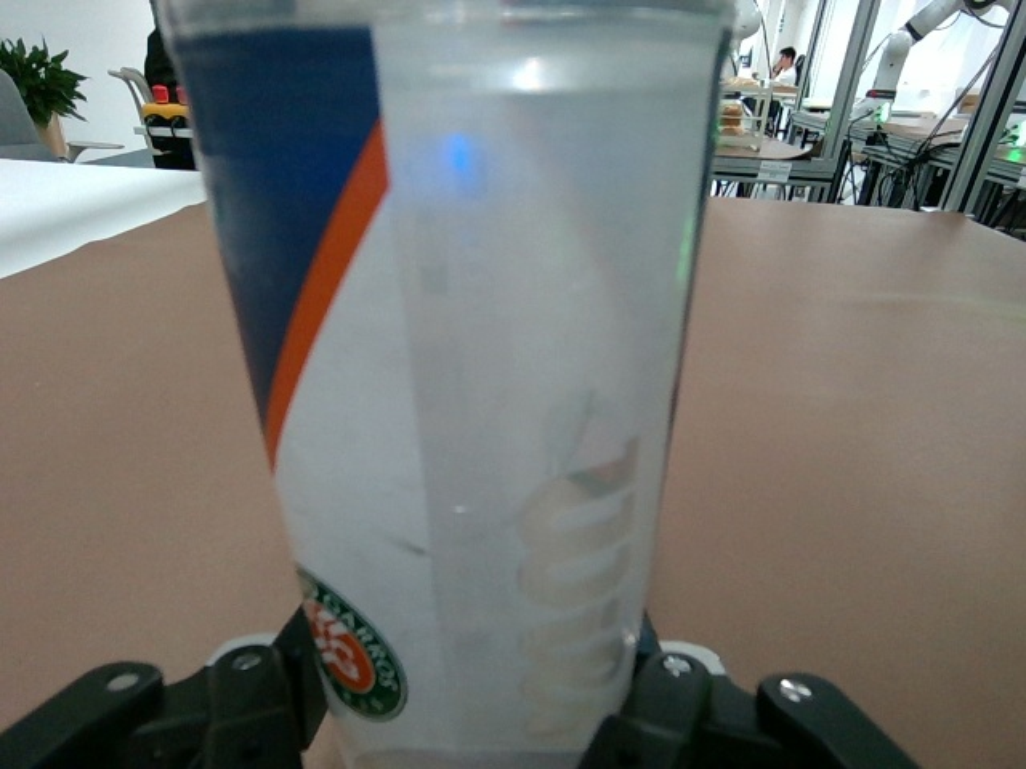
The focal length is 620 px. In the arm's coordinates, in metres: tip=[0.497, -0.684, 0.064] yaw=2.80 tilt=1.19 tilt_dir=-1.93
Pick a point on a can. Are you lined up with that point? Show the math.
Can: pixel (481, 353)
Where the gripper would land, going straight down: below the picture
Gap right in the picture ≈ 0.002 m
Gap up in the picture ≈ -0.047 m (measured in the arm's xy plane; from this camera angle, the point appears above the landing spot)
Picture right, in the arm's axes = (cos(yaw), sin(yaw)) = (cos(2.80), sin(2.80)) = (-0.942, 0.335)
Picture up, in the arm's axes = (-sin(yaw), cos(yaw)) = (-0.335, -0.942)
Move = gap right × picture right + gap up × picture up = 0.002 × (-0.942, 0.335) + (-0.047) × (-0.335, -0.942) = (0.014, 0.045) m
New position = tip + move = (0.497, -0.684) + (0.014, 0.045) = (0.511, -0.639) m
Length of the move = √(0.014² + 0.045²) = 0.047 m
Lined up (within 0.02 m)? 0.047 ≥ 0.02, so no
